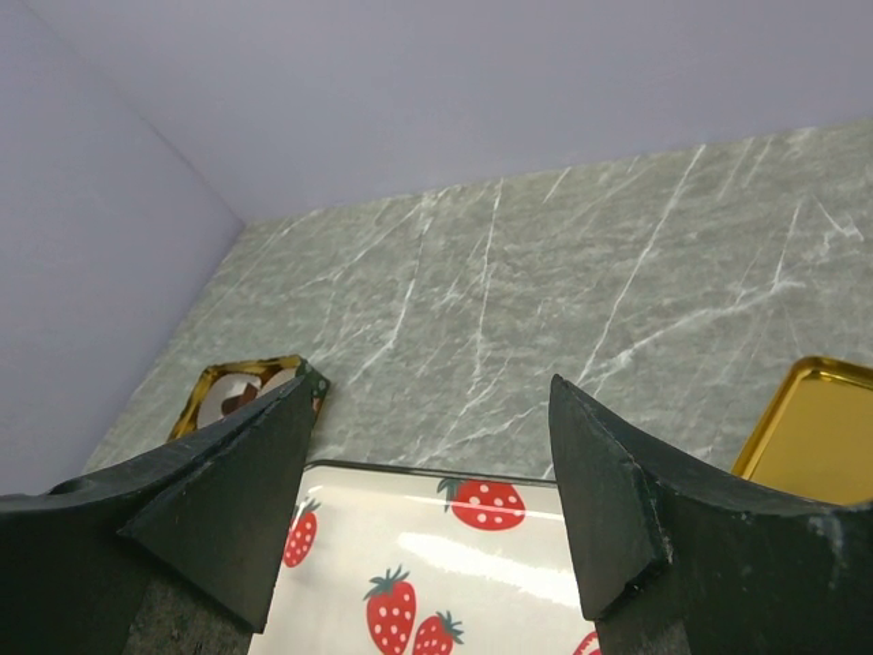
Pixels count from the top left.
What is the distance that the fingertips are from the strawberry tray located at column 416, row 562, in cm? Format: JSON -> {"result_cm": 33.6}
How far must I push the gripper forward so the fingertips line up with the gold tin located at column 808, row 449, in cm? Format: JSON -> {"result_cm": 8.2}
Does the gold tin located at column 808, row 449 lie left or right of the jaws? Format: JSON -> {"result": "right"}
